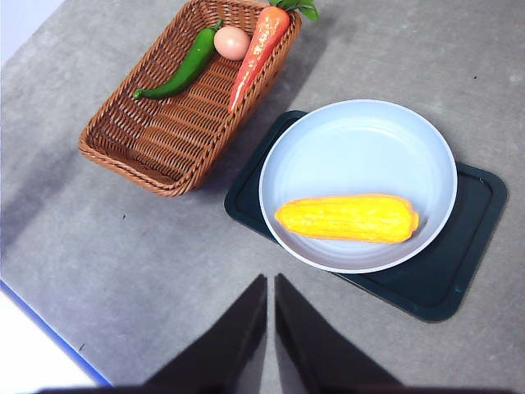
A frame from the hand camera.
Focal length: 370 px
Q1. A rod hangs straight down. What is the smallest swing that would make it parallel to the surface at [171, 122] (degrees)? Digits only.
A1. 89

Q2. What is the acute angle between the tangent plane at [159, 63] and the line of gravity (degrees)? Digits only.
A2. 20

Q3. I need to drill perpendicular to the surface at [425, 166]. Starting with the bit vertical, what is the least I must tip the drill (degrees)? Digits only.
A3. 31

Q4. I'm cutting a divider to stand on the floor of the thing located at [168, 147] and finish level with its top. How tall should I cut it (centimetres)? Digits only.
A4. 5

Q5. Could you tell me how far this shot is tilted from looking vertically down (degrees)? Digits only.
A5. 31

